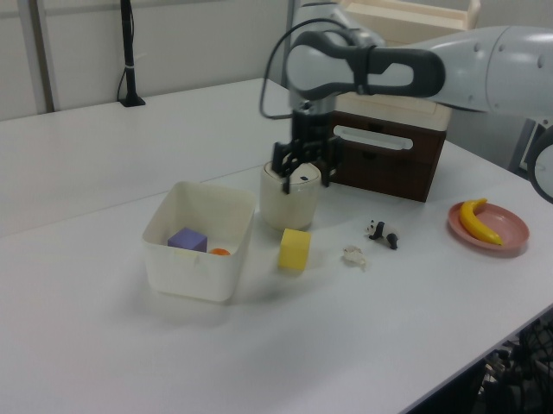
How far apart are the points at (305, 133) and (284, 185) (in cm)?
11.3
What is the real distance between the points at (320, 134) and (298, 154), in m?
0.060
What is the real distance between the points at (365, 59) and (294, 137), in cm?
28.2
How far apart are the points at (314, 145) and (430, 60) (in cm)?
35.8
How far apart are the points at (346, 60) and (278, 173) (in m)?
0.302
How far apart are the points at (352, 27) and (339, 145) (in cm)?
24.7
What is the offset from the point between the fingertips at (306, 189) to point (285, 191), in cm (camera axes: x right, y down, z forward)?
-4.2, 0.6, -3.0
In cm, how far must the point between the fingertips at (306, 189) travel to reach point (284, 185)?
5.8
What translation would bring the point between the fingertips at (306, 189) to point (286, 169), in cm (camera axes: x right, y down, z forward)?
-4.0, -3.7, -3.4
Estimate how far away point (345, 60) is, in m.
0.738
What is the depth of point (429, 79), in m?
0.675
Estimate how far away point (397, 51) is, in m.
0.697
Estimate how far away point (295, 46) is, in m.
0.789
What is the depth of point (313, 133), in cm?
95.5
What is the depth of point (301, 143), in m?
0.982
